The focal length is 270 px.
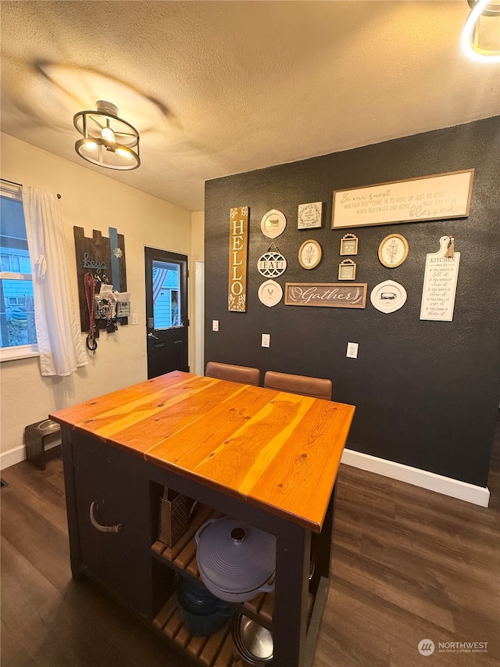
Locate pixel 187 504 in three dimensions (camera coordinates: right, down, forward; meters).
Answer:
(-0.26, 0.72, 1.12)

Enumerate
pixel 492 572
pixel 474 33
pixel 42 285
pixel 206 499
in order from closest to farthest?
1. pixel 206 499
2. pixel 474 33
3. pixel 492 572
4. pixel 42 285

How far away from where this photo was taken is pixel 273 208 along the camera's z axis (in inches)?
98.7

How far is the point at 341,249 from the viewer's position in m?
2.26

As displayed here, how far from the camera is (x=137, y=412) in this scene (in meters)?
1.27

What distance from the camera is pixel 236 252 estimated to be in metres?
2.70

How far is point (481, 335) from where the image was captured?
1.88m

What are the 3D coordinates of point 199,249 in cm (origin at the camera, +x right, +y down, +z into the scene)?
(-76, -126, 403)

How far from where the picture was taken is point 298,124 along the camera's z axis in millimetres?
1874

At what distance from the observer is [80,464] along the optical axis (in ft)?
3.95

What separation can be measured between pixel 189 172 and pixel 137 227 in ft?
3.27

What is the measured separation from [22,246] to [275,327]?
233 cm

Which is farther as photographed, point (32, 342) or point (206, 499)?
point (32, 342)

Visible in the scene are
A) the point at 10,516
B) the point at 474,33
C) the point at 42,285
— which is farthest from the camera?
the point at 42,285

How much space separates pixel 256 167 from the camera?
252 cm

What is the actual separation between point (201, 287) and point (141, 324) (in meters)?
1.09

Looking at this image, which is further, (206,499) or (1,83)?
(1,83)

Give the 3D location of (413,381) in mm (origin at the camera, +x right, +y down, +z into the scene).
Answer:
(1299, 378, 2113)

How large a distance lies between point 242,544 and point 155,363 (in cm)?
299

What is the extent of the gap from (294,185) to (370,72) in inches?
39.6

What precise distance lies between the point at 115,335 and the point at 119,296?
46 centimetres

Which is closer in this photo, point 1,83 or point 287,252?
point 1,83

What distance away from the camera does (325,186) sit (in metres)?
2.28
